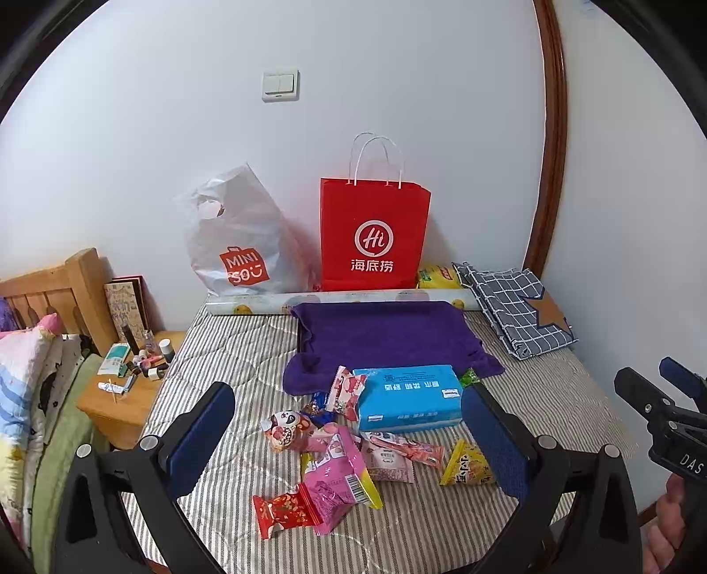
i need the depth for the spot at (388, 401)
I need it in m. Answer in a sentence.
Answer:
Measured from the camera, the spot at (388, 401) is 0.331 m away.
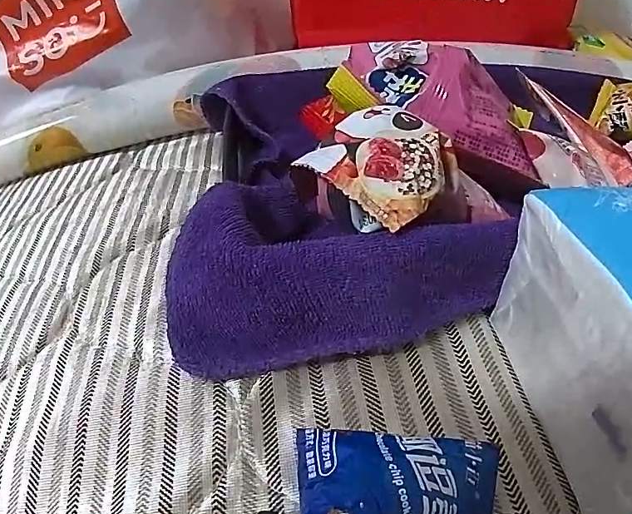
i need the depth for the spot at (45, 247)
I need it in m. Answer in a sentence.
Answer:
Measured from the camera, the spot at (45, 247) is 0.248 m away.
